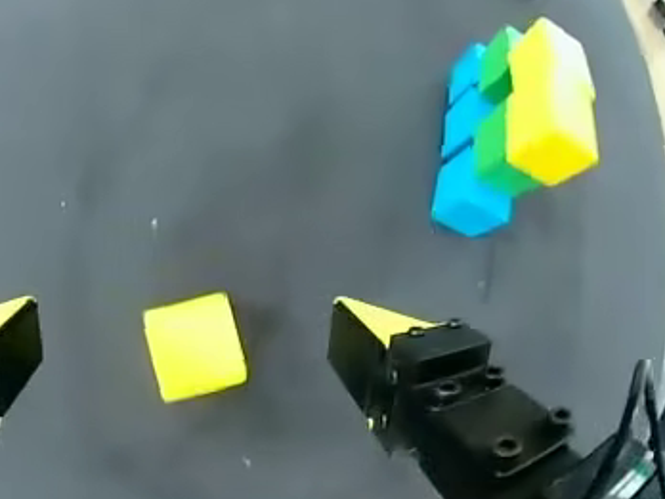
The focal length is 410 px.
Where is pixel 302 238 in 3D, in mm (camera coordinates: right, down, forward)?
(-13, -5, 180)

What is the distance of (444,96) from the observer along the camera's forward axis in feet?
0.741

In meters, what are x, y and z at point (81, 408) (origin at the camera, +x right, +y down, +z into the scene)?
(-0.095, 0.072, 0.136)

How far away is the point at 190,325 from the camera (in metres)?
0.128

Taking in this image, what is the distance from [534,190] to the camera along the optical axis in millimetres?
238

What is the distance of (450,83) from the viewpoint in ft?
0.749

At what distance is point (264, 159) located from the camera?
180 millimetres

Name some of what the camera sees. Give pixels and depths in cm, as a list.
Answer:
- yellow cube [192, 345]: 12.8 cm

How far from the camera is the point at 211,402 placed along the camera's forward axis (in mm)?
155

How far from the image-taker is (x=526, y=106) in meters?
0.145

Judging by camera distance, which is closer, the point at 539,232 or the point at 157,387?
the point at 157,387

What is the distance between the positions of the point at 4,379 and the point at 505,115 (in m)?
0.200

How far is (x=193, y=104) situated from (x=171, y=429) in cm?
14.8

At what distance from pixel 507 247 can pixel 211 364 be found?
0.565 ft

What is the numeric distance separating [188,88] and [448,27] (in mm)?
184

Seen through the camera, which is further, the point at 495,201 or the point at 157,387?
the point at 495,201

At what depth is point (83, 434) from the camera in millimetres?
134
